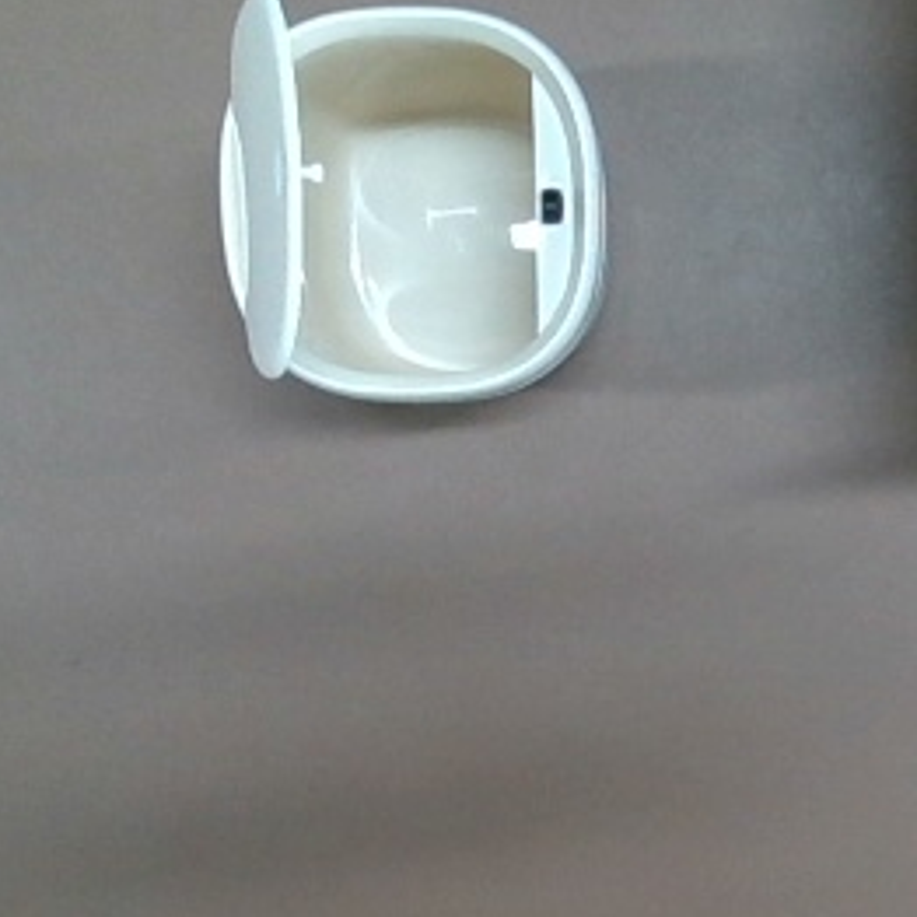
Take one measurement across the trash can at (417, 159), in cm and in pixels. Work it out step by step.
Actual span: about 13.2 cm
Endpoints: (386, 400), (437, 8)
Span in the image = sqrt((437 - 386)^2 + (400 - 8)^2) = 395 px
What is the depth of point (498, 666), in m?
0.637
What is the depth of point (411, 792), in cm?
65.2
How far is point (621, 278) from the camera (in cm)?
59.7
